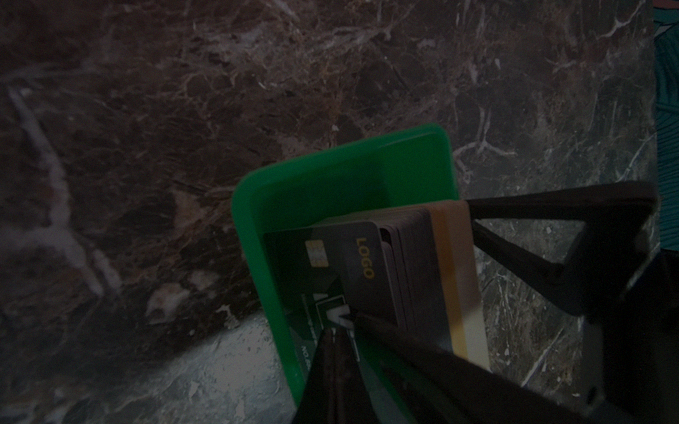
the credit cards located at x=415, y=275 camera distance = 9.4 cm
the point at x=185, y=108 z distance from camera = 9.8 cm
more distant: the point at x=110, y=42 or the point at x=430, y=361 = the point at x=110, y=42
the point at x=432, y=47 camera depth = 15.4 cm
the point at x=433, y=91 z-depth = 15.6 cm
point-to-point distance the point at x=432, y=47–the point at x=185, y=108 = 14.9 cm
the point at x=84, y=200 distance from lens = 8.6 cm
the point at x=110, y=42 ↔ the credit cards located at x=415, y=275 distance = 14.0 cm
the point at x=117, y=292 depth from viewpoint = 9.2 cm
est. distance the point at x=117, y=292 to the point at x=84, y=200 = 3.4 cm
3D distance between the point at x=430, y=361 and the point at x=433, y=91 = 14.9 cm
